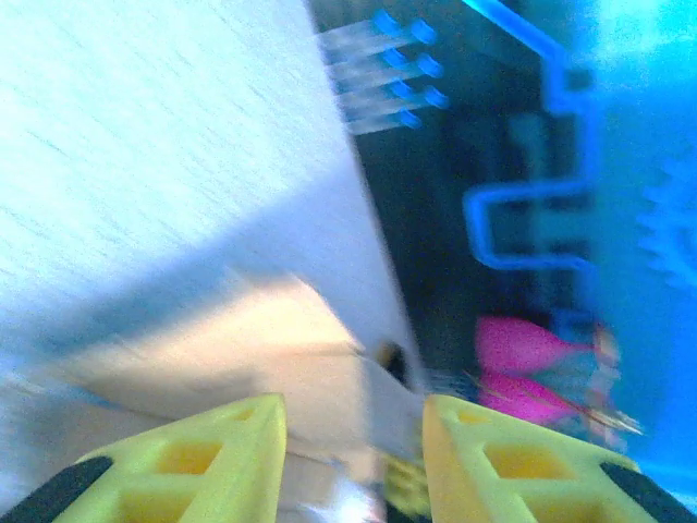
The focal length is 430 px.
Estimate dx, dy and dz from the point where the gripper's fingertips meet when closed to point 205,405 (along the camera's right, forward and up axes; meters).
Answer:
(-0.086, 0.157, -0.052)

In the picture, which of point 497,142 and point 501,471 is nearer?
point 501,471

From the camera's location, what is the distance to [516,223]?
1.875 ft

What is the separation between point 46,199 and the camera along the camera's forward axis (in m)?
0.237

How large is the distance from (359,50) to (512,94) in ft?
0.604

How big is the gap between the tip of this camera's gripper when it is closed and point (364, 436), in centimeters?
11.9

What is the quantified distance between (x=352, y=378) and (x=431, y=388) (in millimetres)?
703

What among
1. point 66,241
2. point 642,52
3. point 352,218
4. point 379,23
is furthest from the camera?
point 352,218

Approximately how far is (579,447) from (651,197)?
21.26 inches

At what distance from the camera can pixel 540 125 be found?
0.484m

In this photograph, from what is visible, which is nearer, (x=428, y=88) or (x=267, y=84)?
(x=267, y=84)

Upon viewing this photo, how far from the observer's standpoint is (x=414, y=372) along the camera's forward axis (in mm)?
782

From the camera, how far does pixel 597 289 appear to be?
1.936 feet

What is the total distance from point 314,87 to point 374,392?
1.259ft

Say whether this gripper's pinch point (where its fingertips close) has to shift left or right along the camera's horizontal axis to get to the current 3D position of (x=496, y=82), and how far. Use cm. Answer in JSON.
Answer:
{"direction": "right", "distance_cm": 16.4}

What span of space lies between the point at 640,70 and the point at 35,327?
21.69 inches

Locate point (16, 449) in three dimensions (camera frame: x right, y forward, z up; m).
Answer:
(-0.176, 0.223, -0.100)

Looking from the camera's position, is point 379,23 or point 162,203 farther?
point 379,23

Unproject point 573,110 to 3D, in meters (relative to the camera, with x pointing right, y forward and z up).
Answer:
(0.248, 0.463, 0.166)

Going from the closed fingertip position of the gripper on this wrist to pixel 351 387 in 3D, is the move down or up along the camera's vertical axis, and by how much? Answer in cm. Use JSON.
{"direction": "down", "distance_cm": 2.8}

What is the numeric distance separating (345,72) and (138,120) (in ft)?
1.005

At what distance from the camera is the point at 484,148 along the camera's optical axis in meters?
0.524

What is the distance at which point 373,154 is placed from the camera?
0.582m

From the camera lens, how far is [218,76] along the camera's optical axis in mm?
355

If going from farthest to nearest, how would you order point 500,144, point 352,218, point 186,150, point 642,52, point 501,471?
point 352,218 → point 500,144 → point 642,52 → point 186,150 → point 501,471

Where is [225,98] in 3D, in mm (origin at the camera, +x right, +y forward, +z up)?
(-105, 363, 140)

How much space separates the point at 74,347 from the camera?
9.82 inches
